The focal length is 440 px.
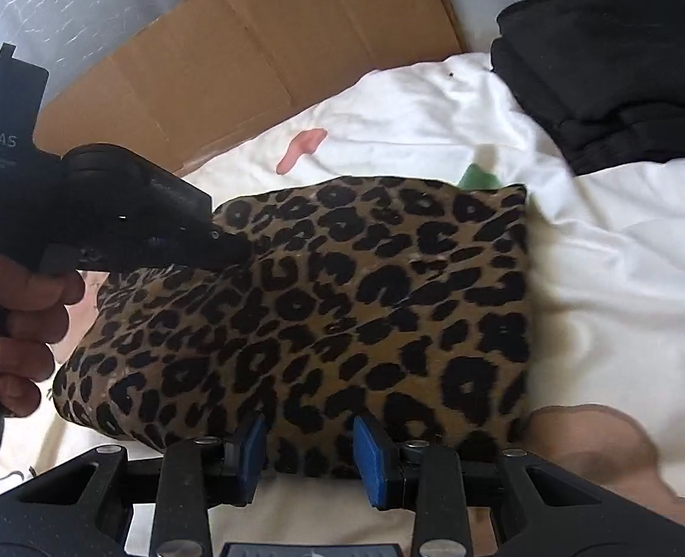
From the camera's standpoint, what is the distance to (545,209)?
24.8cm

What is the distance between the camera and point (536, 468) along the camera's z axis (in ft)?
0.258

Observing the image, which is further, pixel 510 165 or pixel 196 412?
pixel 510 165

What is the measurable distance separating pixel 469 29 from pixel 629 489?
512 millimetres

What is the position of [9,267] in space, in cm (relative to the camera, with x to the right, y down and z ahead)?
(-13.7, -0.8, 14.9)

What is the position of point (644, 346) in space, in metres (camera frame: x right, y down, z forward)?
(0.138, 0.028, 0.169)

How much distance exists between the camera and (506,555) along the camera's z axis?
5.2 centimetres

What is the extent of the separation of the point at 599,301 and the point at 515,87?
23.4 centimetres

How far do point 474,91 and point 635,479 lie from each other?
0.356m

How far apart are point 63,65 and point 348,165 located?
1.841ft

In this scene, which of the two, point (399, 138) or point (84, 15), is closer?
point (399, 138)

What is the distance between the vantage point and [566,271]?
8.40 inches

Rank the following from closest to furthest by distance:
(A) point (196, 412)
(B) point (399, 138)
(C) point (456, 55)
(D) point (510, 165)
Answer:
1. (A) point (196, 412)
2. (D) point (510, 165)
3. (B) point (399, 138)
4. (C) point (456, 55)

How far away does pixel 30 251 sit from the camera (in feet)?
0.526

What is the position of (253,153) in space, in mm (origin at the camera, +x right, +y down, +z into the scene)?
(-104, -150, 513)

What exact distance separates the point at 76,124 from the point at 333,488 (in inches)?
28.51

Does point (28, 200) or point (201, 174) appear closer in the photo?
point (28, 200)

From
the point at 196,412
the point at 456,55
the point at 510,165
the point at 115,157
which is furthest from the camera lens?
the point at 456,55

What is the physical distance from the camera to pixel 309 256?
0.259 m

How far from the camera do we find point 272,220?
0.968 feet

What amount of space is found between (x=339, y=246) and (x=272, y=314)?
0.054 m

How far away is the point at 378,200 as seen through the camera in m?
0.273

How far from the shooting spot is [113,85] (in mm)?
578
